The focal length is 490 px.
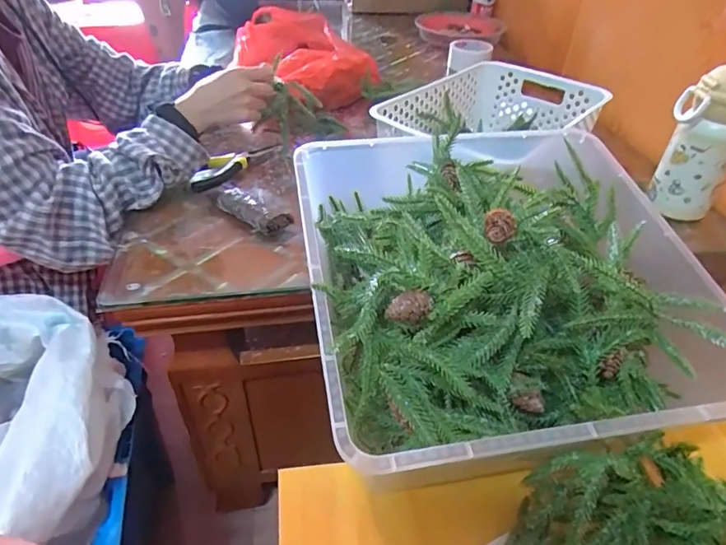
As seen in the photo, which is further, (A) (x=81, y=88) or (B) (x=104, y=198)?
(A) (x=81, y=88)

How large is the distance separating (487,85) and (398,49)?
550mm

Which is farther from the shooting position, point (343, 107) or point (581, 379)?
point (343, 107)

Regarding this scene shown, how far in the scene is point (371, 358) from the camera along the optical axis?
33.0 cm

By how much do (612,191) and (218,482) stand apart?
2.332ft

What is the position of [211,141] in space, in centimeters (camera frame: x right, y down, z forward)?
(-24.9, -21.5, 80.3)

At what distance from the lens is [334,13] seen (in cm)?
171.1

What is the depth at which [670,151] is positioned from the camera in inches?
24.60

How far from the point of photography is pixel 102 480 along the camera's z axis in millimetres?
583

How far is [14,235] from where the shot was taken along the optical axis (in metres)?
0.571

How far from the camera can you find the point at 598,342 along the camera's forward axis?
1.119ft

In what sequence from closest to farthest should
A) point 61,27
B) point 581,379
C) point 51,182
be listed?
point 581,379, point 51,182, point 61,27

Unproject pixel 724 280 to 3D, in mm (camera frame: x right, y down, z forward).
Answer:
(492, 11, 667)

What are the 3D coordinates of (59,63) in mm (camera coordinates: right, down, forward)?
(-510, -351, 824)

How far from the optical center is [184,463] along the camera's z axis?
2.949ft

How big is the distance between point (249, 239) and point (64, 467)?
0.312 m

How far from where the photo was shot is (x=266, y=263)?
22.30 inches

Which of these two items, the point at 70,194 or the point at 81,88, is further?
the point at 81,88

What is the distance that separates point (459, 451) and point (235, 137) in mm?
681

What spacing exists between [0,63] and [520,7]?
1267 mm

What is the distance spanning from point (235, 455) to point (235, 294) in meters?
0.346

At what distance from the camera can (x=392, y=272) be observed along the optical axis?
0.335 m

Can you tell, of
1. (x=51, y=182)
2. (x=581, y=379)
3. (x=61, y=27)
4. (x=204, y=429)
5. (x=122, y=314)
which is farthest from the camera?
(x=61, y=27)
